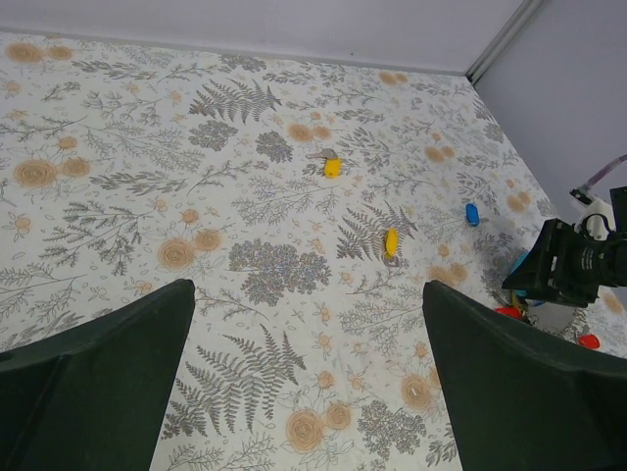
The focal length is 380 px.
**Question:** How far does pixel (534, 336) lie from the point of view of this shot?
Options: 0.091 metres | 0.055 metres | 0.034 metres
**Answer:** 0.091 metres

**Question:** Say the depth of pixel (156, 426).
Options: 0.117 metres | 0.227 metres
**Answer:** 0.117 metres

**Question:** Need depth of pixel (526, 316) from the camera.
Options: 0.267 metres | 0.573 metres | 1.228 metres | 2.631 metres
**Answer:** 0.573 metres

**Question:** how far behind pixel (297, 311), depth-wise, is pixel (319, 229)?
Options: 0.073 metres | 0.039 metres | 0.134 metres
**Answer:** 0.073 metres

**Question:** How far away from the viewer does pixel (38, 94) sit?
Options: 0.749 metres | 0.476 metres
**Answer:** 0.476 metres

**Question:** Between pixel (297, 311) and pixel (526, 316), how far is it?
Options: 0.949 metres | 0.364 metres | 0.225 metres | 0.587 metres
**Answer:** 0.364 metres

